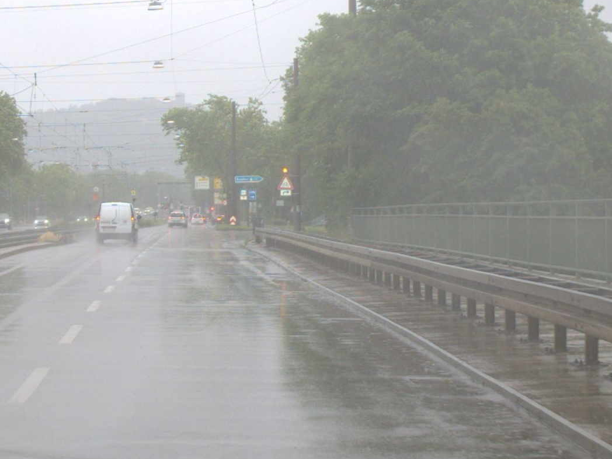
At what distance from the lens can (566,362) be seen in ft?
57.9

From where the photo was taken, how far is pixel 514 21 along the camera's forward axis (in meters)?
75.2

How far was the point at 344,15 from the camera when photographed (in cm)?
7900

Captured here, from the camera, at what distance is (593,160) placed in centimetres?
6741

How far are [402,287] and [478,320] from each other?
8.95m

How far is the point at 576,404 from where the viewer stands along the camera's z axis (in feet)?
46.5

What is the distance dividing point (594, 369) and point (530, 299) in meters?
2.25

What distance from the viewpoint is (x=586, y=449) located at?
1246 centimetres

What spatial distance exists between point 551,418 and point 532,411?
2.59 feet

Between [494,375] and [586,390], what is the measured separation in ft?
6.47

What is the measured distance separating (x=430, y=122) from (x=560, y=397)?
2396 inches

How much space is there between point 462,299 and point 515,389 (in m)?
10.4

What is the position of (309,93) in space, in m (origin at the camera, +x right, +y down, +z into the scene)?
(0.15, -5.40, 79.90)

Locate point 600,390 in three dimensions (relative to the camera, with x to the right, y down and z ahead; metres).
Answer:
(2.19, 1.19, 15.01)

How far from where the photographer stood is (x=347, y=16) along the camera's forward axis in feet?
259

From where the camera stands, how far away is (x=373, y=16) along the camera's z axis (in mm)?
77067

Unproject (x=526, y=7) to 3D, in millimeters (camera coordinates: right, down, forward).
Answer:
(8261, -8277, 75460)

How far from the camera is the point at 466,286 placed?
22.6 metres
